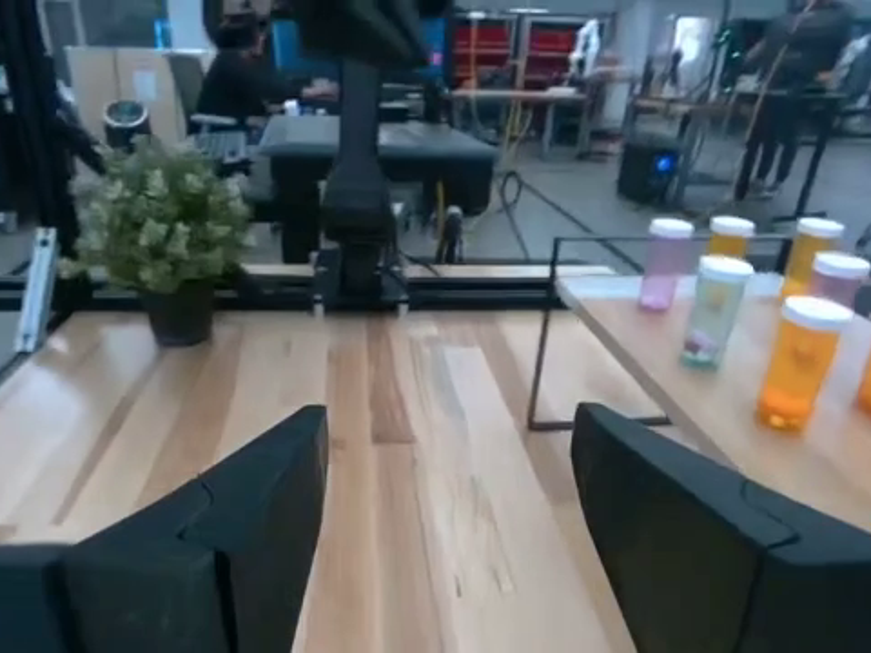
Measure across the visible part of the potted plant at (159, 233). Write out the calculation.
Real size ≈ 16.5 cm
Opposite edges: (89, 180), (218, 277)
Size in the image = sqrt((218 - 89)^2 + (277 - 180)^2) = 161 px
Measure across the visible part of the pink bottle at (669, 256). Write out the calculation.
Real size ≈ 6.4 cm
Opposite edges: (661, 310), (675, 221)
Size in the image = sqrt((675 - 661)^2 + (310 - 221)^2) = 90 px
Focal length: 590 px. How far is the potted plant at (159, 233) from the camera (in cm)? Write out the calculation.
Depth = focal length * real size / size in the image = 590 * 16.5 / 161 = 60.5 cm
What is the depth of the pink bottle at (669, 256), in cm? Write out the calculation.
Depth = focal length * real size / size in the image = 590 * 6.4 / 90 = 42.0 cm
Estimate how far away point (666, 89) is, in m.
4.501
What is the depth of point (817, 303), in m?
0.276
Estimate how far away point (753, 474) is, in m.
0.255
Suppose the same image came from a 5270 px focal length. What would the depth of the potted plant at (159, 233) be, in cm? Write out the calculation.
Depth = focal length * real size / size in the image = 5270 * 16.5 / 161 = 540.1 cm
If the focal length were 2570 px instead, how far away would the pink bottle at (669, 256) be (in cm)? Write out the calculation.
Depth = focal length * real size / size in the image = 2570 * 6.4 / 90 = 182.8 cm
